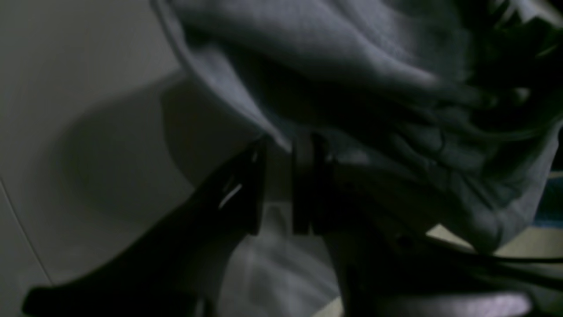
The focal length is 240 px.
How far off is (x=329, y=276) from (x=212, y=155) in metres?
0.11

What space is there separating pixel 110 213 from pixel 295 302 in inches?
4.68

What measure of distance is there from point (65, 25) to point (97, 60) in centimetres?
2.4

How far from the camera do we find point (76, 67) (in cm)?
12.5

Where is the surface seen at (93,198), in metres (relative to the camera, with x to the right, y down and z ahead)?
(-0.101, 0.020, 0.124)

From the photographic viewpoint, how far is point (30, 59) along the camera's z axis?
120mm

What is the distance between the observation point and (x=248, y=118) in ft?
0.43

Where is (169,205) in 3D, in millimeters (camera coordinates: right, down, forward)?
(-64, 24, 131)

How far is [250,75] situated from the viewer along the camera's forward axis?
0.14 metres

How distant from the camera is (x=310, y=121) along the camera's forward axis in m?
0.15

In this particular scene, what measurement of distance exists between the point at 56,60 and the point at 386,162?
0.20 m

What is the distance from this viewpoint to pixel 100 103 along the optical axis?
0.416ft

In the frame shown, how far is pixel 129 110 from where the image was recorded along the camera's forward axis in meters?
0.13

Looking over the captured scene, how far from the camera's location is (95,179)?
125 millimetres

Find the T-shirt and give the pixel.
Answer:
(351, 53)
